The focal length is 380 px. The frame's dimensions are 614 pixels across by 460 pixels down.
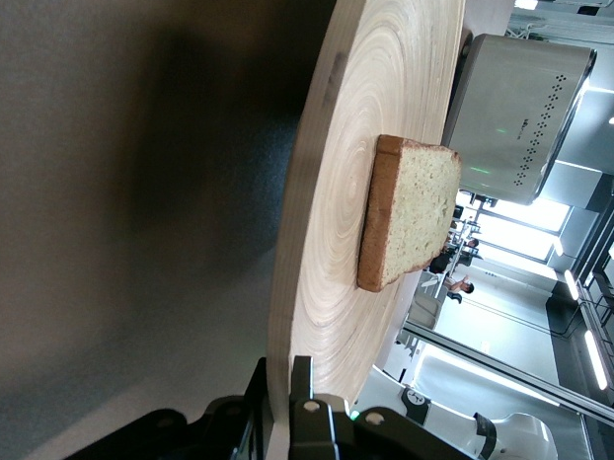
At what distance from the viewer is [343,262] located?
18.9 cm

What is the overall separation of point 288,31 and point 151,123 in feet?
0.283

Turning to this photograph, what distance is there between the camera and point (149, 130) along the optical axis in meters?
0.125

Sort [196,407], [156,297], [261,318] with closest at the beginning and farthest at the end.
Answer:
[156,297]
[196,407]
[261,318]

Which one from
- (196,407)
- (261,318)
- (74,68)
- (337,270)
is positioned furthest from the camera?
(261,318)

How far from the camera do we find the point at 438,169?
0.773ft

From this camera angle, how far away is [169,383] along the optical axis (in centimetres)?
18.5

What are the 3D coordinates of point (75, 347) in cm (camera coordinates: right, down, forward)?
(-7.8, 4.0, 12.8)

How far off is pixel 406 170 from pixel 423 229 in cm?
6.1

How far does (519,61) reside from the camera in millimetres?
555

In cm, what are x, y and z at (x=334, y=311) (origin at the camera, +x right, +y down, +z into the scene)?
(1.4, 4.2, 19.5)

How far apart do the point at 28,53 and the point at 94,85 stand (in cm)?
1.7

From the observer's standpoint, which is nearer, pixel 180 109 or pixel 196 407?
pixel 180 109

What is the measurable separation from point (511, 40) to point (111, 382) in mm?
669

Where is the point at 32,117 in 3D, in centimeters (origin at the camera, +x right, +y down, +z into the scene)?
(-6.8, -2.8, 9.4)

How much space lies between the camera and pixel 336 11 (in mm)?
105

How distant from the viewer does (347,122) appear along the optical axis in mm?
153

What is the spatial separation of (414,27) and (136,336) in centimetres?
19.5

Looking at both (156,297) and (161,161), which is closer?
(161,161)

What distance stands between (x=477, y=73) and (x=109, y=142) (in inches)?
23.67

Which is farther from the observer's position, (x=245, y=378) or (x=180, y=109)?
(x=245, y=378)

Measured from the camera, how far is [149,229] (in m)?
0.140

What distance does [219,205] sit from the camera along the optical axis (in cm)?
17.2
